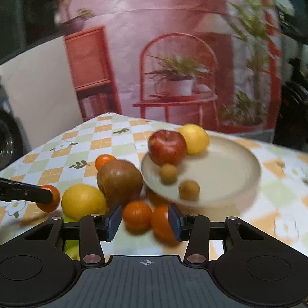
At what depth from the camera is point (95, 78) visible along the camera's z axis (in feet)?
2.580

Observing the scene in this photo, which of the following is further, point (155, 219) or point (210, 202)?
point (210, 202)

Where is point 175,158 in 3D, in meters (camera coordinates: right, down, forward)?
(0.035, 0.006, 0.279)

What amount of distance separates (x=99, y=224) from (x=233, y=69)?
3.410 ft

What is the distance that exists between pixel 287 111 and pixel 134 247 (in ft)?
4.318

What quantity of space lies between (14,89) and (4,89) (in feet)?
0.337

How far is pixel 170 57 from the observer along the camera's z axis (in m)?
0.790

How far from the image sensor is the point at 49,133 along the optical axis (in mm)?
1192

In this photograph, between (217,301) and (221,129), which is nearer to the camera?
(217,301)

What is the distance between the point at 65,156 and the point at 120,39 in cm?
63.9

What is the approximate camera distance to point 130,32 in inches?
27.52

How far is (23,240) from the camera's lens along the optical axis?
0.054 meters

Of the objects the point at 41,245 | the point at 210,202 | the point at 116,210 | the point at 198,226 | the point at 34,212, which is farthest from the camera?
the point at 34,212

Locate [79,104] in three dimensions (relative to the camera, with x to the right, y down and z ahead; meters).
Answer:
(-0.376, -0.264, 0.833)

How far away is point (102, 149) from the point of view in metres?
0.407

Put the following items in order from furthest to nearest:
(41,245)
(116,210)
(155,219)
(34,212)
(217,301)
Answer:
(34,212), (155,219), (116,210), (41,245), (217,301)

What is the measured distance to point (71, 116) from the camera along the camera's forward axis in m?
1.156

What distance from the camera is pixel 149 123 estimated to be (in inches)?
20.62

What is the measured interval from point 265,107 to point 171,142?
1.037 meters

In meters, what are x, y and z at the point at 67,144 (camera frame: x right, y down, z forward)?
(-0.246, -0.031, 0.464)

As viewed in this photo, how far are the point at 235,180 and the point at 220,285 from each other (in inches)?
9.57

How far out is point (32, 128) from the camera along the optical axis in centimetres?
113.6
